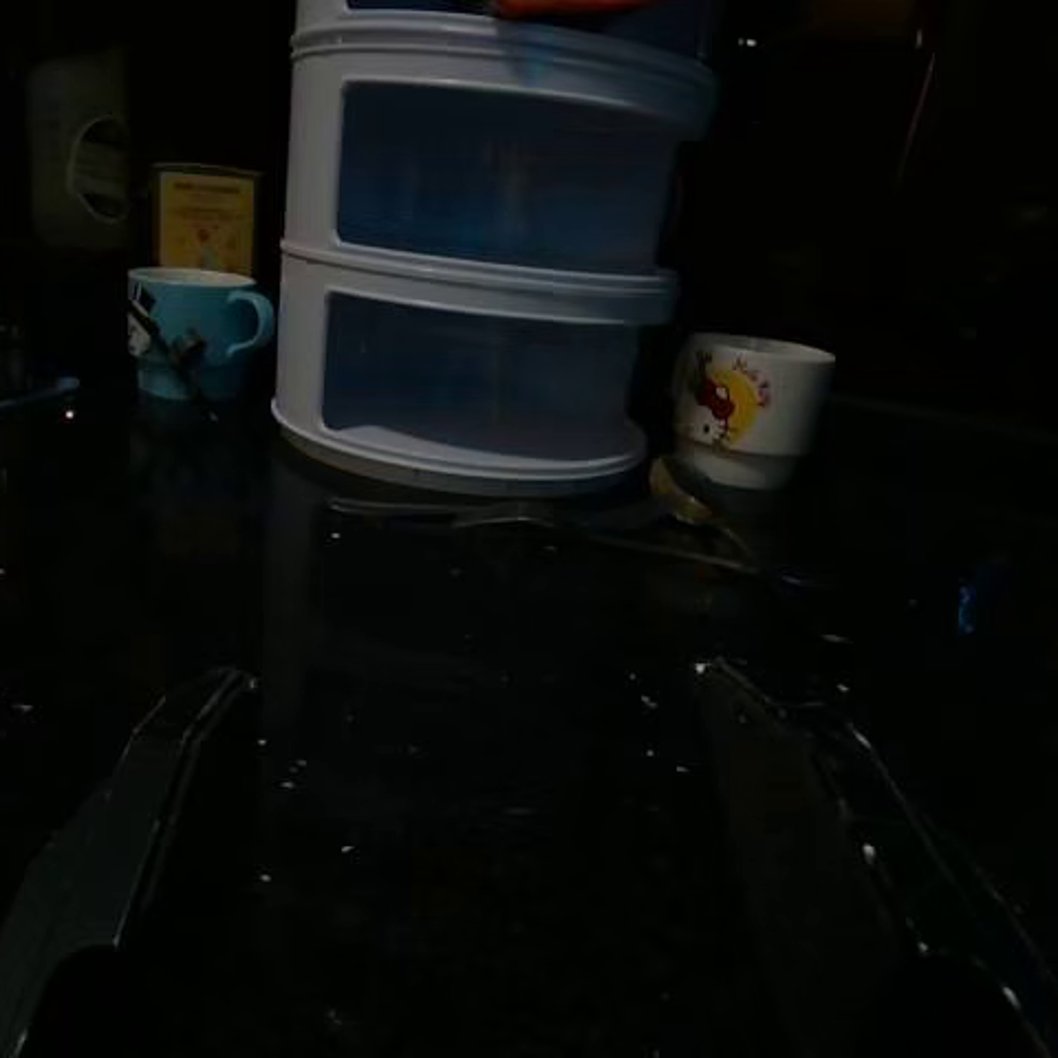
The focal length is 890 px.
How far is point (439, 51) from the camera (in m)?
0.411
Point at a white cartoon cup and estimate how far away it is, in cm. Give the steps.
Position in the image: (752, 395)
Endpoints: (676, 397), (814, 425)
Apparent span = √((814 − 676)² + (425 − 397)²) = 141 px
Actual span ≈ 8.4 cm
Distance from the camera = focal length × actual span ÷ apparent span = 890 × 8.4 ÷ 141 = 53.0 cm
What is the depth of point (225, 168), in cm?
64.0
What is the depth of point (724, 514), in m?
0.477
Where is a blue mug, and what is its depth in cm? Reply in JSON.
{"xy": [199, 309], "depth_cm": 58.2}
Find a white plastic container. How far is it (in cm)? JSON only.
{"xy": [404, 98], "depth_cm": 44.3}
